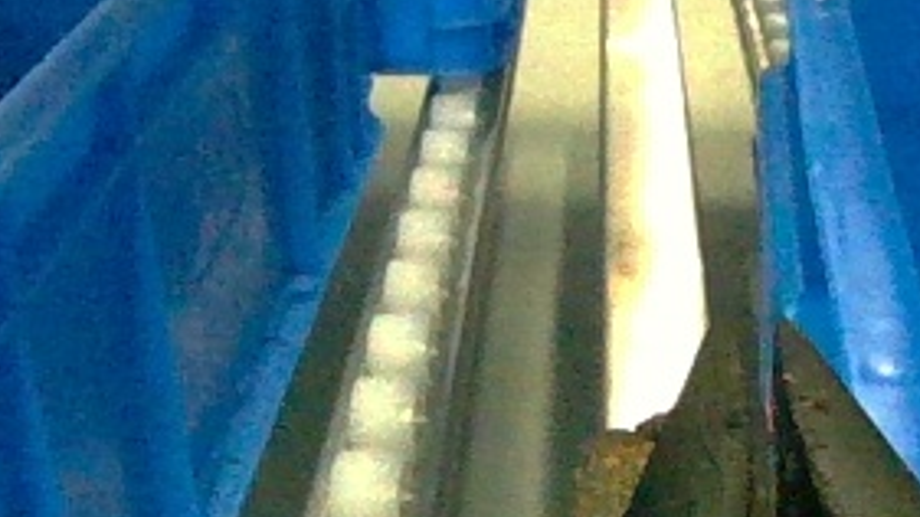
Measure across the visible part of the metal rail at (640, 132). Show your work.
True size ≈ 3.9 cm
Opposite edges: (604, 132), (689, 132)
Apparent size = 689 − 604 = 85 px
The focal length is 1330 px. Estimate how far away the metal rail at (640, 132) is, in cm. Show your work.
Depth = focal length × true size / apparent size = 1330 × 3.9 / 85 = 61.0 cm
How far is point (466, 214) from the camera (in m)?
0.57
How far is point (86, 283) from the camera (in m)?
0.28
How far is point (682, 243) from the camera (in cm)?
53.6
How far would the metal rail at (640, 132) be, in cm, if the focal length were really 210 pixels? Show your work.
Depth = focal length × true size / apparent size = 210 × 3.9 / 85 = 9.6 cm
